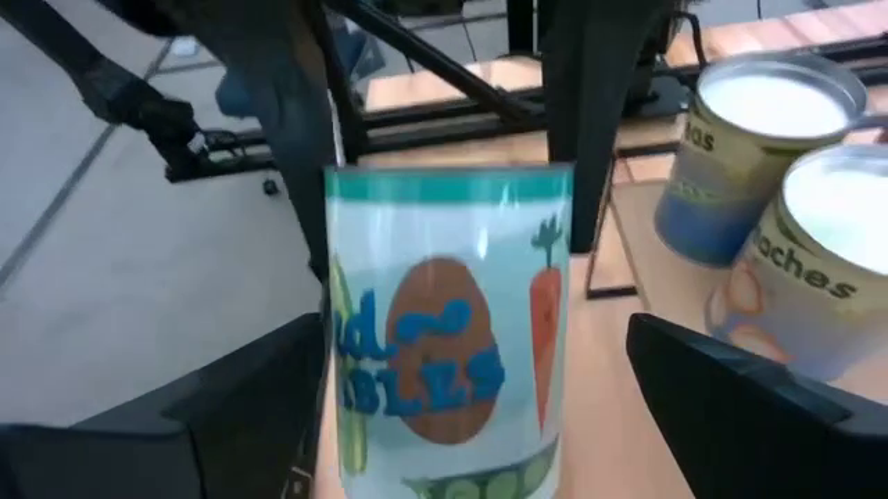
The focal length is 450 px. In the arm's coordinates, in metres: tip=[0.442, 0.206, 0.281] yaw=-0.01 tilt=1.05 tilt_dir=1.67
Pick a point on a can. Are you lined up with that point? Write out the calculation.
Can: pixel (779, 104)
Going straight down, the gripper lands at: (484, 330)
Gap right in the image ≈ 0.139 m
Gap up in the image ≈ 0.126 m
Image right, in the arm's axes = (cos(yaw), sin(yaw)) = (cos(-0.01), sin(-0.01)) = (1.000, -0.010)
Image up, in the arm's axes = (-sin(yaw), cos(yaw)) = (0.010, 1.000)
Move = gap right × image right + gap up × image up = 0.139 × (1.000, -0.010) + 0.126 × (0.010, 1.000) = (0.140, 0.125) m
Target = tip + move = (0.442, 0.206) + (0.140, 0.125) = (0.582, 0.331) m
Length of the move = √(0.140² + 0.125²) = 0.188 m
Lined up (within 0.02 m)? 0.188 ≥ 0.02, so no
